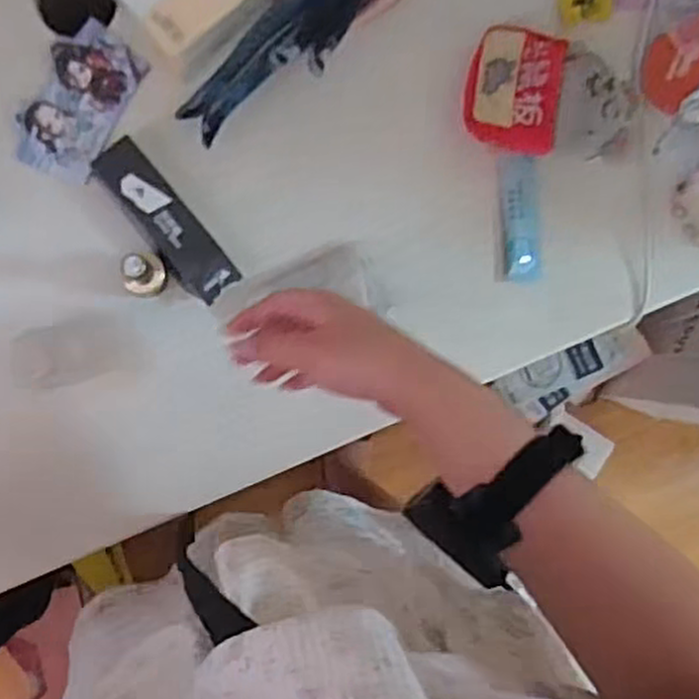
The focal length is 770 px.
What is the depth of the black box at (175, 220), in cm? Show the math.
Endpoints: (105, 149), (222, 293)
Actual size ≈ 14.7 cm
Apparent size = sqrt((222 - 105)^2 + (293 - 149)^2) = 186 px
Depth = focal length * actual size / apparent size = 770 * 14.7 / 186 = 60.9 cm
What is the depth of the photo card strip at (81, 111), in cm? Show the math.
Endpoints: (112, 31), (38, 170)
Actual size ≈ 12.5 cm
Apparent size = sqrt((112 - 38)^2 + (170 - 31)^2) = 157 px
Depth = focal length * actual size / apparent size = 770 * 12.5 / 157 = 61.3 cm
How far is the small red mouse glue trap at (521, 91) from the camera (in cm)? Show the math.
Endpoints: (522, 26), (502, 154)
Actual size ≈ 9.9 cm
Apparent size = sqrt((522 - 502)^2 + (154 - 26)^2) = 130 px
Depth = focal length * actual size / apparent size = 770 * 9.9 / 130 = 58.6 cm
